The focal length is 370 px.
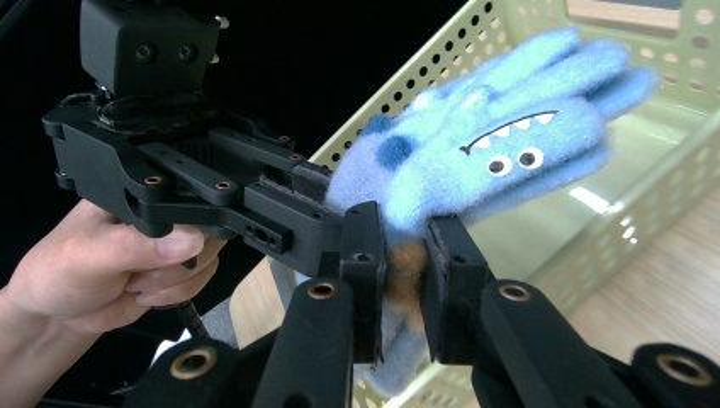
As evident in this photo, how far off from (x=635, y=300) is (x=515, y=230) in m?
0.083

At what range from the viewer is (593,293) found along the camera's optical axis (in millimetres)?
219

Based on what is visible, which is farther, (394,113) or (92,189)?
(394,113)

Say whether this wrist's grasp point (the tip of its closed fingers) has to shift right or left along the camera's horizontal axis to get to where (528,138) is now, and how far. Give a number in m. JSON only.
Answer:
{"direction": "right", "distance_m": 0.029}

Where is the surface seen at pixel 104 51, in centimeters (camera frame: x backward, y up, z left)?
(-14.3, 5.9, 10.0)

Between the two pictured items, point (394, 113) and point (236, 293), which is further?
point (236, 293)

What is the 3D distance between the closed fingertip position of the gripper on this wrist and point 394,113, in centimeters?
23.3

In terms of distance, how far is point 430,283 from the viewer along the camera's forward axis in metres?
0.082

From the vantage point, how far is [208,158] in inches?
6.87

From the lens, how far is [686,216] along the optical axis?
0.213 m

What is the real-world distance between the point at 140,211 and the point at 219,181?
2.9 centimetres

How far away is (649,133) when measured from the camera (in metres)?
0.246

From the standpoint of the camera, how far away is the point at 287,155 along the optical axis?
165 mm

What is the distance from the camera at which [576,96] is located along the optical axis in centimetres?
8.7

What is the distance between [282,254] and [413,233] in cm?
5.3

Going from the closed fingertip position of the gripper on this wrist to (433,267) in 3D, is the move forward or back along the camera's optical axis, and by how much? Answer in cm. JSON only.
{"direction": "back", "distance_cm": 3.3}

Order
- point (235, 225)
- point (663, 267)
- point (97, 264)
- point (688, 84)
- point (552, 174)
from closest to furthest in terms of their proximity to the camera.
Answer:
1. point (552, 174)
2. point (235, 225)
3. point (97, 264)
4. point (663, 267)
5. point (688, 84)

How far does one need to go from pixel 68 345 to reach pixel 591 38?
1.270ft

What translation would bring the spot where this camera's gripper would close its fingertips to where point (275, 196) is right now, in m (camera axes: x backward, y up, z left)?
(-0.012, 0.009, 0.037)

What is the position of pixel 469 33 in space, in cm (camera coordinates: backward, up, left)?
(-31.8, 14.7, -9.5)

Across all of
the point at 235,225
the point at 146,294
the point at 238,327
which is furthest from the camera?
the point at 238,327

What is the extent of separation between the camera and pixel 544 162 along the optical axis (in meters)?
0.081

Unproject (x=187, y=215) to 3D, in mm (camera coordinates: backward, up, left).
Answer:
(-126, -4, 59)

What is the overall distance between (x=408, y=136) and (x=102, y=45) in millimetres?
127

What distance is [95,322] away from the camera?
7.32 inches

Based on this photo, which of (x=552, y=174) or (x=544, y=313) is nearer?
(x=544, y=313)

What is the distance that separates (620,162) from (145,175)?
0.917ft
